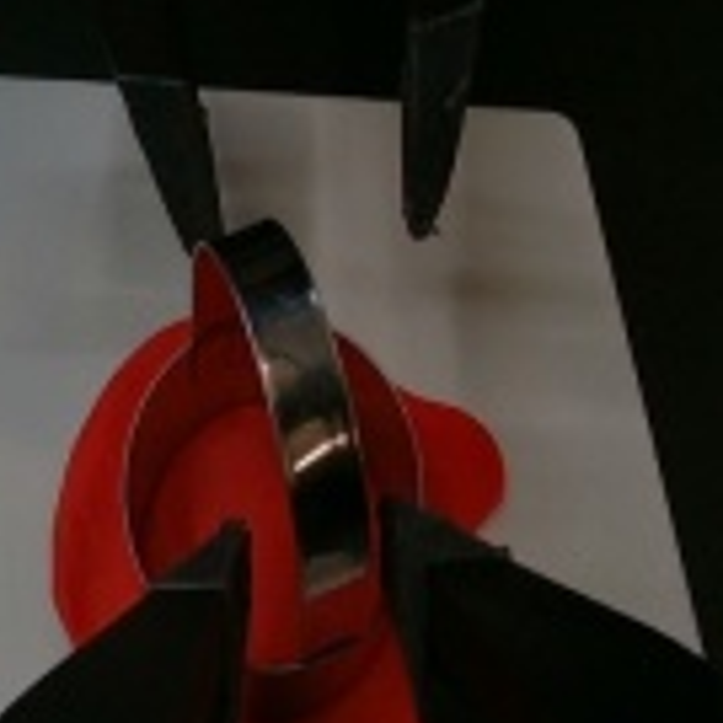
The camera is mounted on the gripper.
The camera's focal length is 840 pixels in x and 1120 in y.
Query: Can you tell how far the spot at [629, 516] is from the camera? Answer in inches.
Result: 7.6 in.
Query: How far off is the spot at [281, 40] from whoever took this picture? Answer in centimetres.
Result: 25.5 cm.
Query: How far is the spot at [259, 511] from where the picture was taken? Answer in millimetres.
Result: 171 mm.
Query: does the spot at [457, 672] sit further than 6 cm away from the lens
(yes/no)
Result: Yes.
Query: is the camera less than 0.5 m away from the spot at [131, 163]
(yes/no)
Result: Yes.
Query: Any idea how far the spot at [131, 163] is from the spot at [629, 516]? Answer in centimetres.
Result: 14.3 cm.
